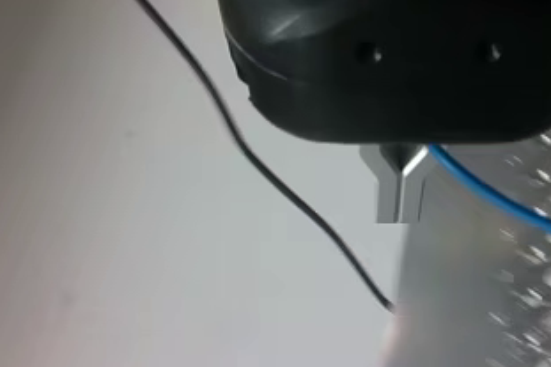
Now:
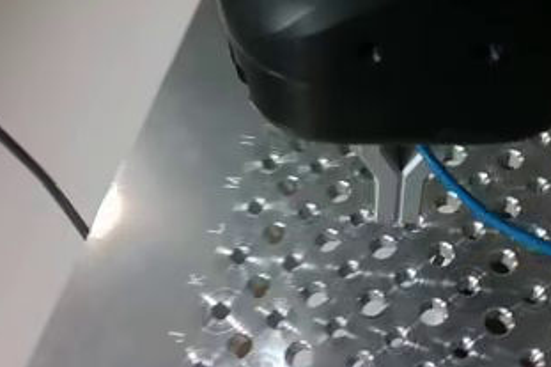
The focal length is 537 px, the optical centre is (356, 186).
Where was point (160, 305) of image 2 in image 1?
[477, 343]
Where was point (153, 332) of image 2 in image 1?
[477, 365]
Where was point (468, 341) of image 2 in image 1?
out of view
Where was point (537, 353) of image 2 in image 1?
out of view
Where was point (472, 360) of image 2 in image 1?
out of view
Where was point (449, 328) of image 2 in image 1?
out of view
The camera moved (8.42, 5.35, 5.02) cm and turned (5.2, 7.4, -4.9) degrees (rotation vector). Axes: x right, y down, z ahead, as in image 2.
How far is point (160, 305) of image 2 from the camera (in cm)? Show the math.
In image 1: (477, 343)
Lens distortion: small
Without the rotation = (477, 343) rotated by (-5.2, -7.4, 4.9) degrees = (393, 401)
Shift in x = 393 - 160 = 233 px
Pixels from centre = 393 - 356 = 37 px
Depth = (focal length * move right - pixels from centre * move ahead) / shift = (537 * 8.42 - 37 * 5.02) / 233 = (4521.54 - 185.74) / 233 = 4335.8 / 233 = 18.6 cm
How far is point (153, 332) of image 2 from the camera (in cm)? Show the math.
In image 1: (477, 365)
Lens distortion: small
Without the rotation = (477, 365) rotated by (-5.2, -7.4, 4.9) degrees = (391, 424)
Shift in x = 391 - 153 = 238 px
Pixels from centre = 391 - 356 = 35 px
Depth = (focal length * move right - pixels from centre * move ahead) / shift = (537 * 8.42 - 35 * 5.02) / 238 = (4521.54 - 175.7) / 238 = 4345.84 / 238 = 18.3 cm
